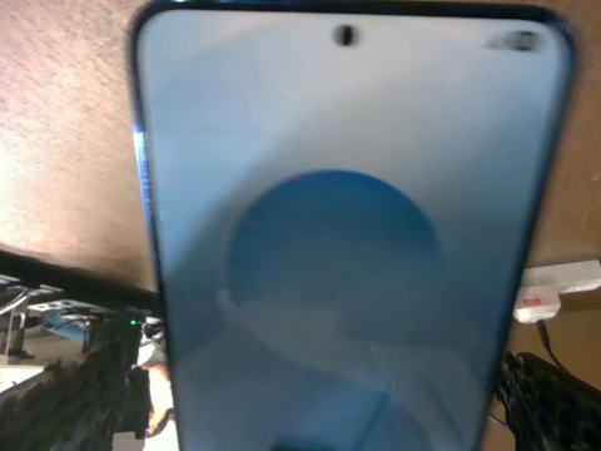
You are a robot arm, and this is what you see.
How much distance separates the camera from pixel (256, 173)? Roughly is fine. 71 millimeters
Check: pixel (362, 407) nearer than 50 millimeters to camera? no
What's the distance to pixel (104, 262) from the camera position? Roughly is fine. 410 millimeters
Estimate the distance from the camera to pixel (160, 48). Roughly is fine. 64 millimeters
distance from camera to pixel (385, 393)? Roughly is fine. 89 millimeters
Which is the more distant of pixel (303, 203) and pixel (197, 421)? pixel (197, 421)
